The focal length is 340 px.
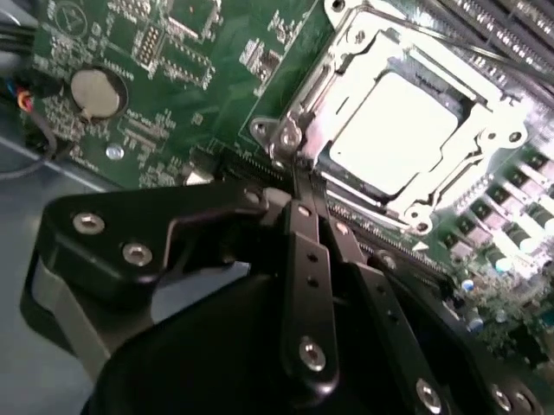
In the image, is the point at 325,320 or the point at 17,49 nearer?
the point at 325,320

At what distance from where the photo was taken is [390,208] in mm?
159

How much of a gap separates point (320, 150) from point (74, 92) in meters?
0.105

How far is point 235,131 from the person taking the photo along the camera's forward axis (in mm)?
152

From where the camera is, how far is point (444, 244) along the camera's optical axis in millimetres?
176

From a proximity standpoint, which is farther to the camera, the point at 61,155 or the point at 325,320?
the point at 61,155

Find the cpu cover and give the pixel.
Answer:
(498, 117)

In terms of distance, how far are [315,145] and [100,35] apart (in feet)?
0.316

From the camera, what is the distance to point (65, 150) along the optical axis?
154 millimetres

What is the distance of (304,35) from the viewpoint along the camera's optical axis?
0.131 m

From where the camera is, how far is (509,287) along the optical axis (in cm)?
18.9

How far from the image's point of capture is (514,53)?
0.128 m

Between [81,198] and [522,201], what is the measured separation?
177 mm

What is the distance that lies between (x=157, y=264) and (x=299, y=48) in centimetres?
10.1

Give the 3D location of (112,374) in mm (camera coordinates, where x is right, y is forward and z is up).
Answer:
(-26, 54, -27)

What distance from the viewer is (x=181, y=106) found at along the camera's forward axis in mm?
147

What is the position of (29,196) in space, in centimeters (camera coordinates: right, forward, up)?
(-10.1, 13.9, 0.3)

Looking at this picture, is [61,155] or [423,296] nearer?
[423,296]
